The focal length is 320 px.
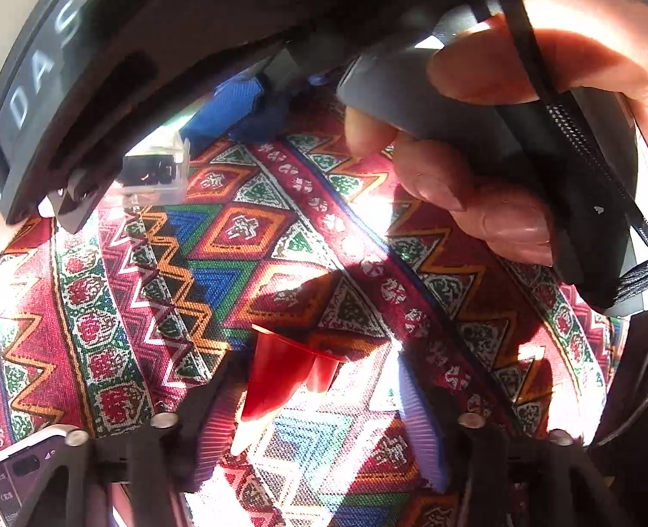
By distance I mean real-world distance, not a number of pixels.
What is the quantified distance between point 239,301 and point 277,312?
2.1 cm

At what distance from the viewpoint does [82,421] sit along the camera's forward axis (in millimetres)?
111

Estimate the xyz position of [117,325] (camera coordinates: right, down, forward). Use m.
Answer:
(-0.110, 0.032, 0.143)

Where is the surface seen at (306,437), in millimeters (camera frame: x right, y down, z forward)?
(-7, 76, 125)

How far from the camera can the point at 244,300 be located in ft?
0.521

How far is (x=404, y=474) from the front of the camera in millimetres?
118

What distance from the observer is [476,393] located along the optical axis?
141 mm

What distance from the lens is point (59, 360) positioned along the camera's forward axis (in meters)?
0.126

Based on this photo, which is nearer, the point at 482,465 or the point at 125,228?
the point at 482,465

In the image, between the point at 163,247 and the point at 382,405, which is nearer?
the point at 382,405

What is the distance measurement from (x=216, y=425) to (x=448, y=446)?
0.058 metres

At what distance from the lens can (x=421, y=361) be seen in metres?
0.149

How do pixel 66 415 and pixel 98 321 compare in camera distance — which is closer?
pixel 66 415

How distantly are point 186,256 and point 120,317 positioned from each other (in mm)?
51

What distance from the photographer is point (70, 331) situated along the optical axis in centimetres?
13.6

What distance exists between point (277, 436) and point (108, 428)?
0.085m

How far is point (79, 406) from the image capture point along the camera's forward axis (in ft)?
0.379
